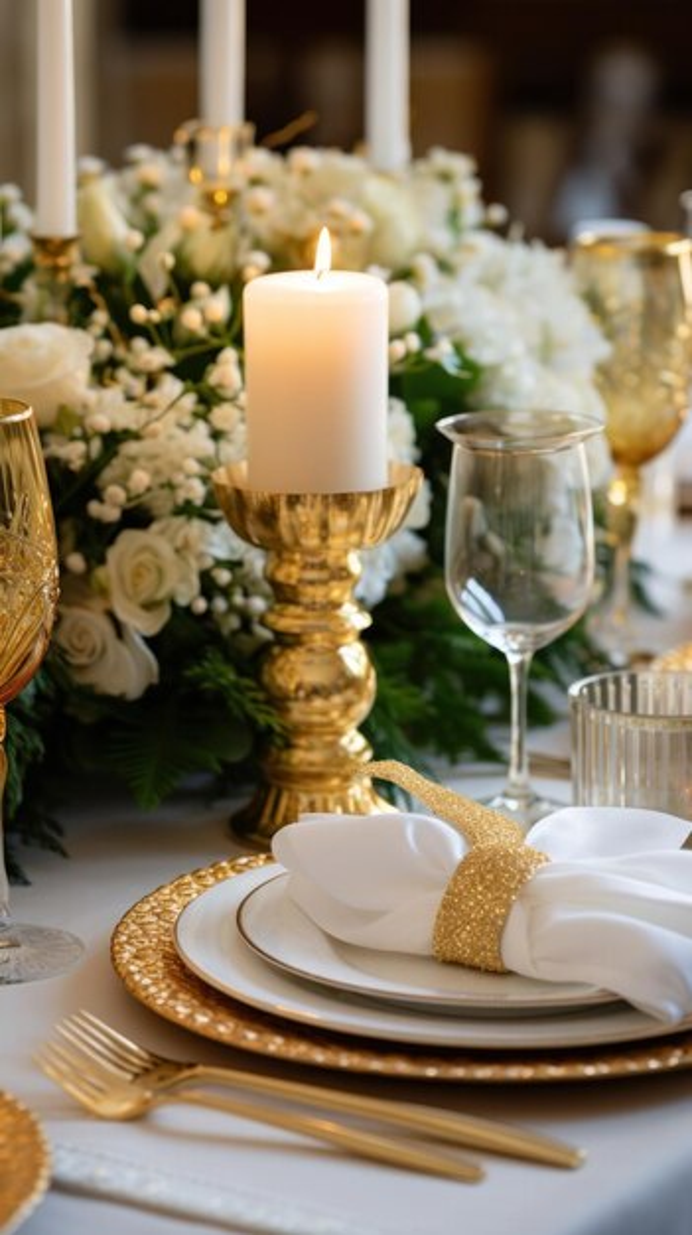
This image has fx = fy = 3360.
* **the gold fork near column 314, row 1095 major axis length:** 20 centimeters
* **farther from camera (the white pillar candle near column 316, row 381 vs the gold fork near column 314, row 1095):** the white pillar candle
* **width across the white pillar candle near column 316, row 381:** 7 centimeters
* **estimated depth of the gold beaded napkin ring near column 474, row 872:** 135 centimeters
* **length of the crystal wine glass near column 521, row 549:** 19 centimeters
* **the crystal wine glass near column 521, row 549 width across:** 7 centimeters
